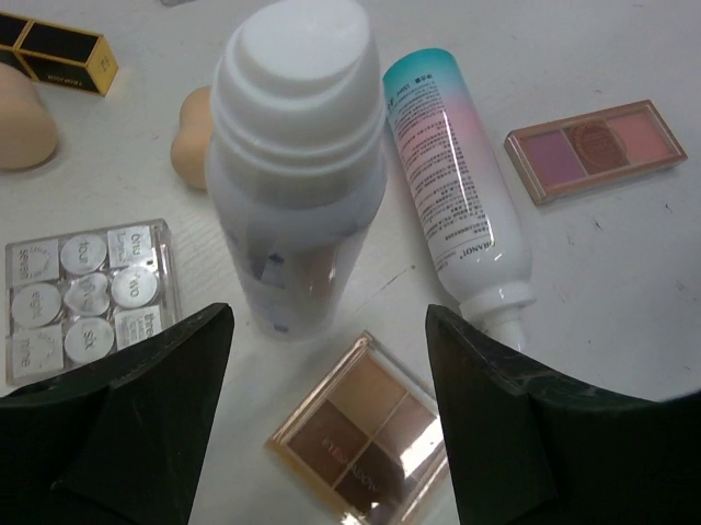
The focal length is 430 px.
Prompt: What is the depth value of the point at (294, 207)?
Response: 86 mm

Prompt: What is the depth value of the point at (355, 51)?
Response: 69 mm

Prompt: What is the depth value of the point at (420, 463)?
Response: 187 mm

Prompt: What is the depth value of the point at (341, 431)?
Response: 188 mm

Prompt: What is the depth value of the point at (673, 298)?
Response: 237 mm

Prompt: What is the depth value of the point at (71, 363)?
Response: 180 mm

